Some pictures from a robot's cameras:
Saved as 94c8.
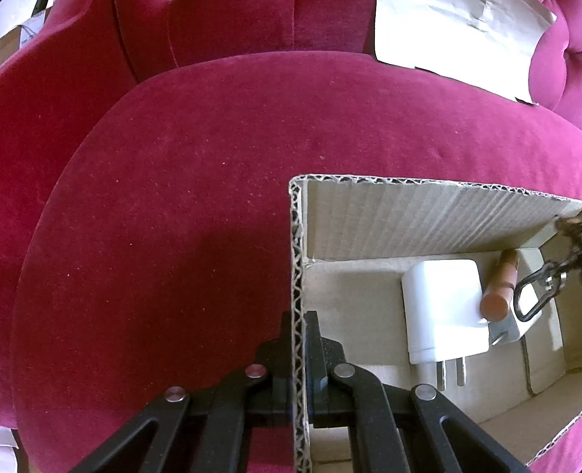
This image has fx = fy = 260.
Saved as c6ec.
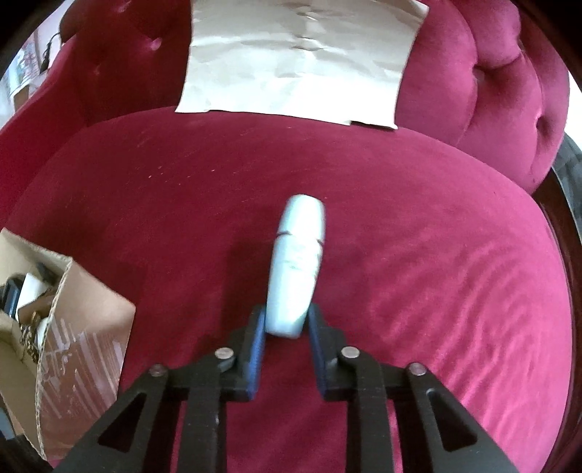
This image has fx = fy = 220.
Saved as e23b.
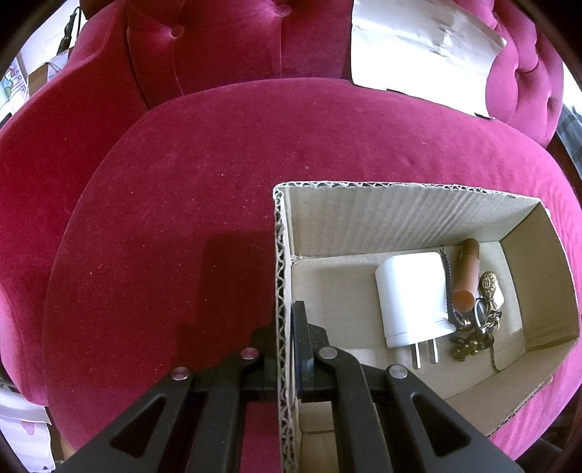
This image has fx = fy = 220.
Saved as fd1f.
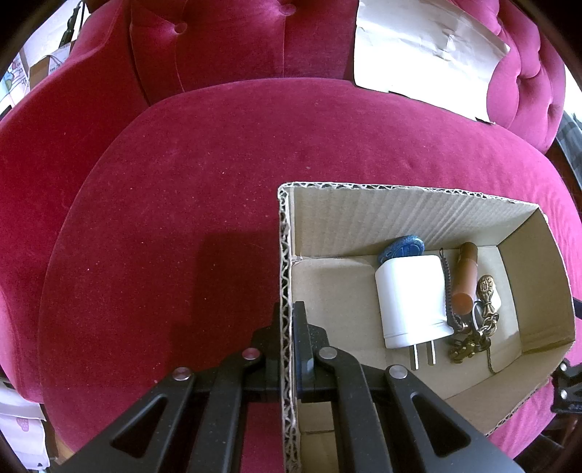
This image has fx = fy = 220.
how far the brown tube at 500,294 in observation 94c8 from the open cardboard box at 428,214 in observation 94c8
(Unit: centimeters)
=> approx. 5.3 cm
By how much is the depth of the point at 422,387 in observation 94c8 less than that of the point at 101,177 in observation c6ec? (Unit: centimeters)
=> 12.7 cm
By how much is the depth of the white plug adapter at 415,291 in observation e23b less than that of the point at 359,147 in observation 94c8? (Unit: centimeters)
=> 8.3 cm
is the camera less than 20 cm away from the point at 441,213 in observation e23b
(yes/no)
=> yes
